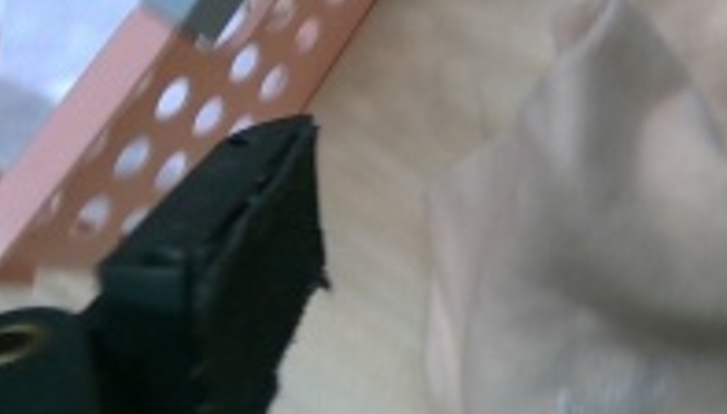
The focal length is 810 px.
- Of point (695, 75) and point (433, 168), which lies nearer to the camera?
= point (695, 75)
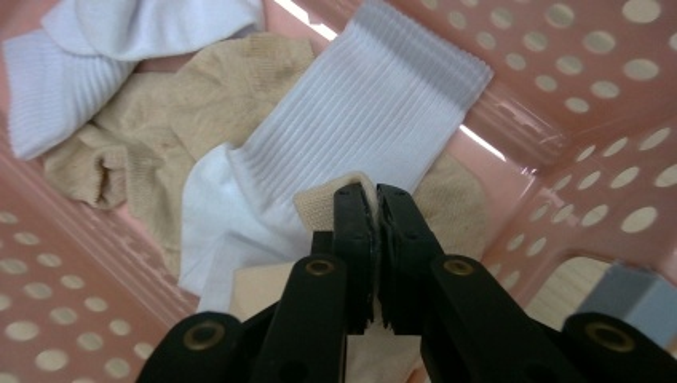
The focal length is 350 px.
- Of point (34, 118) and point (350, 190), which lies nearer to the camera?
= point (350, 190)
